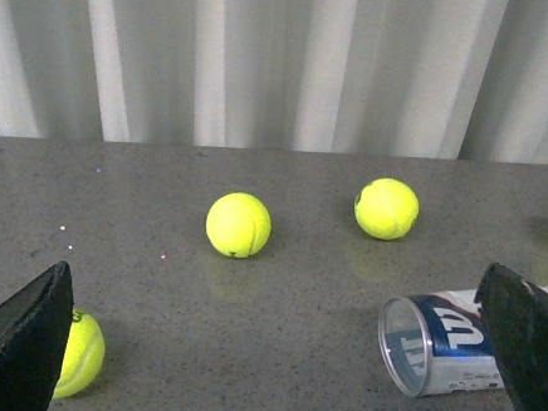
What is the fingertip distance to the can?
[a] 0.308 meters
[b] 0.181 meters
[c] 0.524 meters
[a]

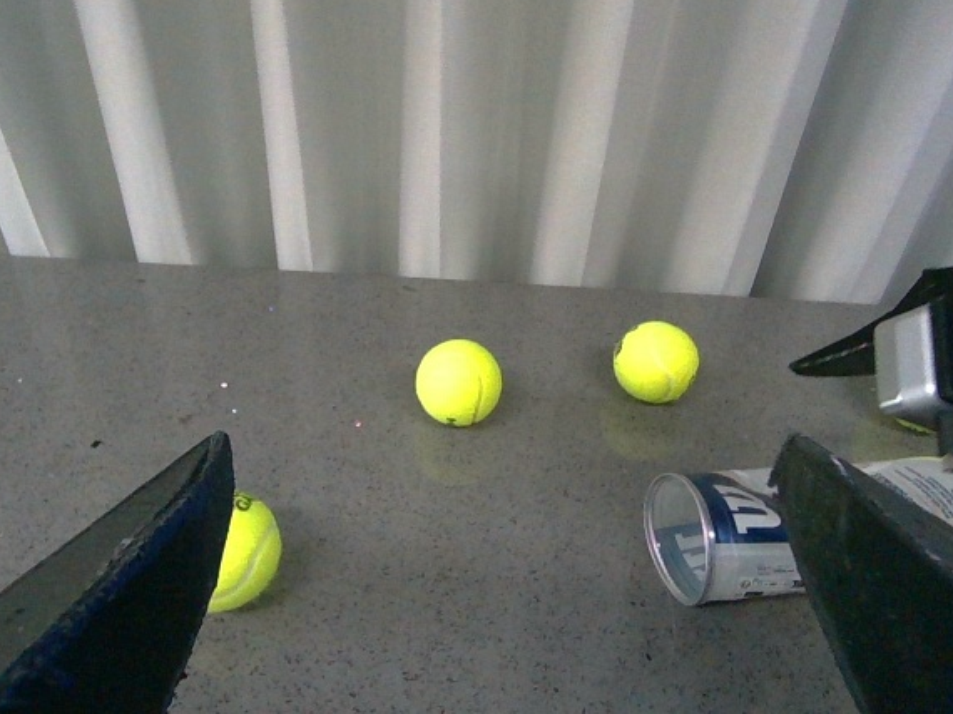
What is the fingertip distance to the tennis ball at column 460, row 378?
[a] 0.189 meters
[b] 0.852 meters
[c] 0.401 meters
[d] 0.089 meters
[c]

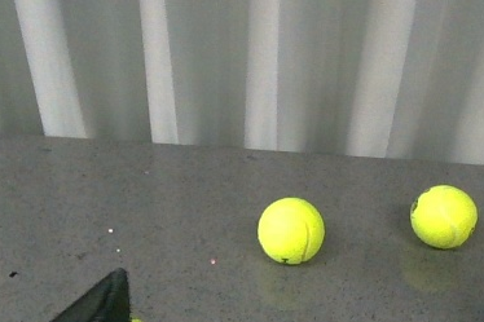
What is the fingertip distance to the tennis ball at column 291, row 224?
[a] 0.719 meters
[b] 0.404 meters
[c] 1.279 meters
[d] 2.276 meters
[b]

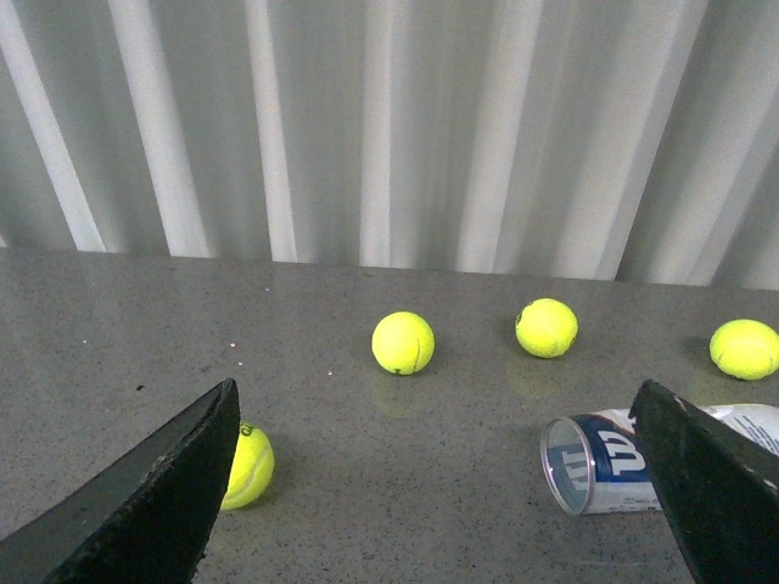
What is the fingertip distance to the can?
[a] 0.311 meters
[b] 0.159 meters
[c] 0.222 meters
[a]

